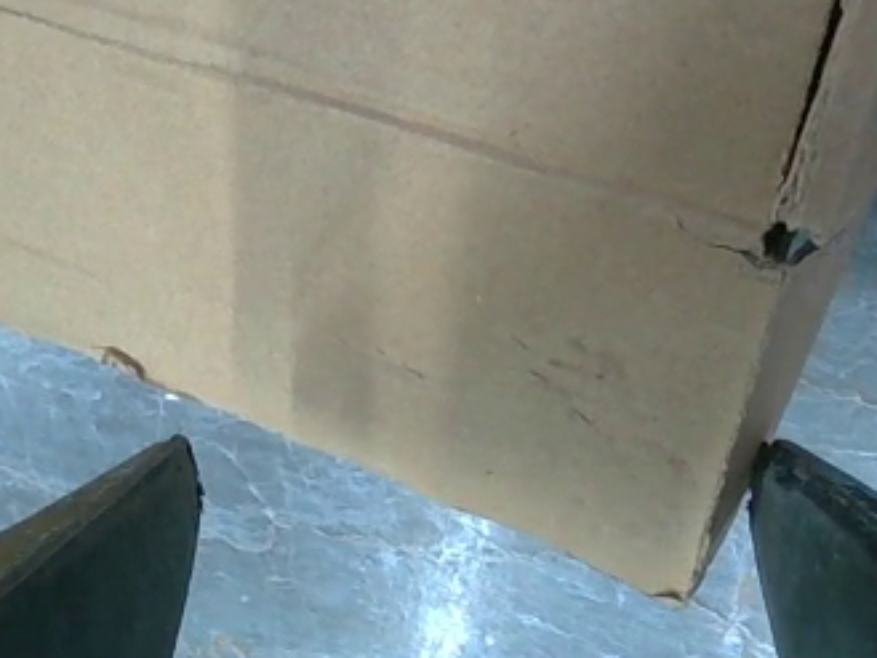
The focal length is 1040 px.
Operator: am I lined up on the cardboard located at 409,78 to within 30 millimetres
Answer yes or no.
Robot: no
Operator: Report the distance the cardboard located at 409,78 lies ahead of the fingertips along the gripper's heading. Give it in mm. Number only.
Robot: 18
